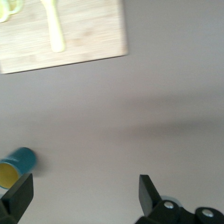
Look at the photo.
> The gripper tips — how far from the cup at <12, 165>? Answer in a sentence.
The cup at <12, 165> sits 14.5 inches from the gripper's fingertips.
